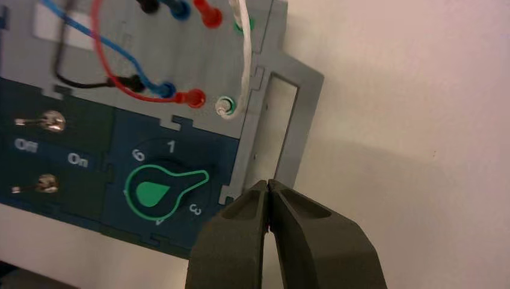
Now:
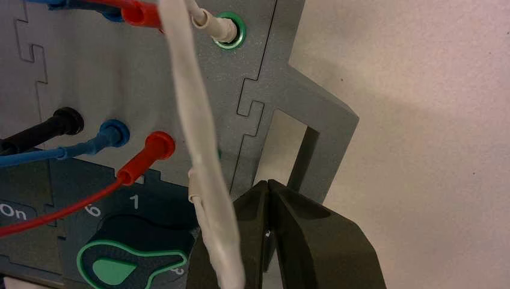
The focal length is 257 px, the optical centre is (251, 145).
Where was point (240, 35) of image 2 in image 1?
[250, 23]
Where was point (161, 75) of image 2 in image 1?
[201, 51]
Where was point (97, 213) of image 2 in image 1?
[141, 158]
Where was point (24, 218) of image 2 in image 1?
[85, 166]
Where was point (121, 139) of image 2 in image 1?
[170, 93]
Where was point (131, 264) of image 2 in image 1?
[166, 185]
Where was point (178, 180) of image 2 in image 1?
[206, 126]
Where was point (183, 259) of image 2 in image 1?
[206, 178]
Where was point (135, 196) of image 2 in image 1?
[172, 142]
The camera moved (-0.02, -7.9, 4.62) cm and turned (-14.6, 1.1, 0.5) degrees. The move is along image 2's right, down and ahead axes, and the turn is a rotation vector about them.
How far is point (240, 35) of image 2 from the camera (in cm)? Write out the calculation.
Match in image 1: (250, 23)
Lens distortion: small
With the camera's turn undone = (250, 23) rotated by (14.6, -1.1, -0.5) degrees = (243, -71)
Disparity in y = -71 - 35 = -106 px
Pixels from centre = -71 - 145 = -216 px
Depth = (focal length * move down - pixels from centre * move ahead) / disparity = (257 * (-7.9) - (-216) * 4.62) / (-106) = (-2030.3 - (-997.92)) / (-106) = -1032.38 / (-106) = 9.7 cm
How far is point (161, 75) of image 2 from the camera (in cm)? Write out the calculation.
Match in image 1: (201, 51)
Lens distortion: small
With the camera's turn undone = (201, 51) rotated by (14.6, -1.1, -0.5) degrees = (187, -33)
Disparity in y = -33 - 75 = -108 px
Pixels from centre = -33 - 145 = -178 px
Depth = (focal length * move down - pixels from centre * move ahead) / disparity = (257 * (-7.9) - (-178) * 4.62) / (-108) = (-2030.3 - (-822.36)) / (-108) = -1207.94 / (-108) = 11.2 cm
